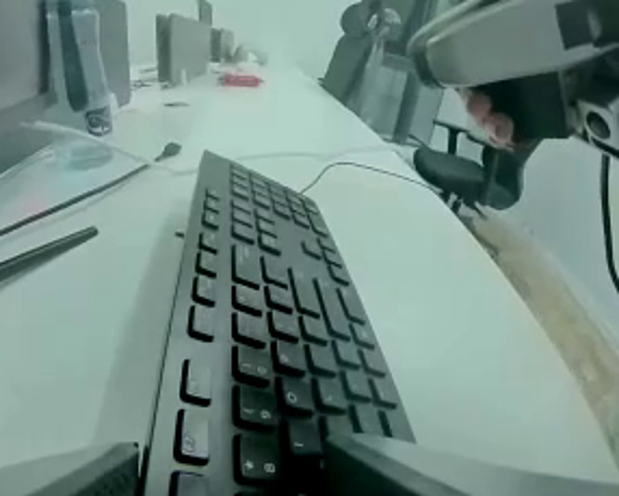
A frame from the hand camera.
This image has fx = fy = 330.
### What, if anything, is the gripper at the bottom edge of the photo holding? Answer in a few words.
Nothing that can be seen.

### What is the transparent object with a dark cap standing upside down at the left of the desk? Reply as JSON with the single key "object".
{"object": "bottle"}

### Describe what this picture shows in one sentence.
A dark computer keyboard lies on a long white desk, with a bottle, cables and a small red item further along it, and office chairs beside the desk.

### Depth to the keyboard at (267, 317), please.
I'd estimate 0.149 m.

